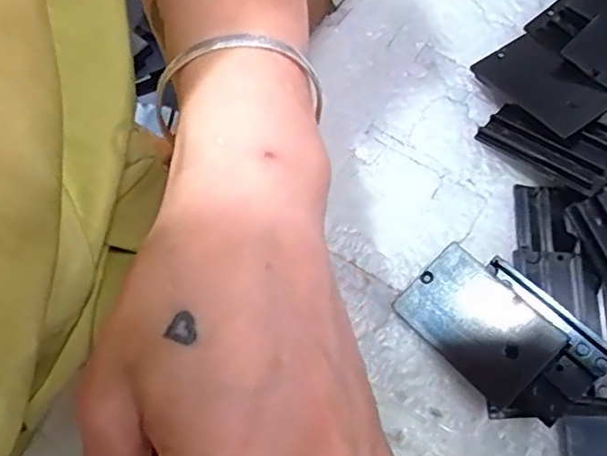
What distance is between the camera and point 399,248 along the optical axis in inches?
9.82

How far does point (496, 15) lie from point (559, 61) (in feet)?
0.135

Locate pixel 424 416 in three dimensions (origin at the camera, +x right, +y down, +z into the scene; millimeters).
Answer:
(45, 70, 229)

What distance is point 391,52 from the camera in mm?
286

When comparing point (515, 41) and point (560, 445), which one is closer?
point (560, 445)

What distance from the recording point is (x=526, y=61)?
0.280 meters

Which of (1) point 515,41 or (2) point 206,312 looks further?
(1) point 515,41

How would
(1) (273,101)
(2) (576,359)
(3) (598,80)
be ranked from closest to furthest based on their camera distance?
(1) (273,101) → (2) (576,359) → (3) (598,80)

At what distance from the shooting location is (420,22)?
0.934 ft

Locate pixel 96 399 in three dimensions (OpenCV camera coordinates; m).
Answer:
(-0.054, 0.045, 0.159)

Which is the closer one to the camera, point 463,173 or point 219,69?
point 219,69

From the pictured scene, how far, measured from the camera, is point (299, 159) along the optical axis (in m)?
0.171

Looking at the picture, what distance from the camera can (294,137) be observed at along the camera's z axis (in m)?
0.175

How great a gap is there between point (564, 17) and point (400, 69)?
0.081 meters

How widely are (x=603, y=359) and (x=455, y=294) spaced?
0.182 ft

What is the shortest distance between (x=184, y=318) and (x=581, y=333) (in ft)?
0.481

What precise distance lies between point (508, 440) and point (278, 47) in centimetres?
16.4

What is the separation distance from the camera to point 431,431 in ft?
0.746

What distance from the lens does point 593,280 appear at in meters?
0.235

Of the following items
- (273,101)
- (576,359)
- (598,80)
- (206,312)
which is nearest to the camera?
(206,312)

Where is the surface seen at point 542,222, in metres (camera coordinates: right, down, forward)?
(0.099, -0.003, 0.251)

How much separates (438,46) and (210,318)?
19.5 centimetres

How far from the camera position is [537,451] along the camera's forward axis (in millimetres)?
227
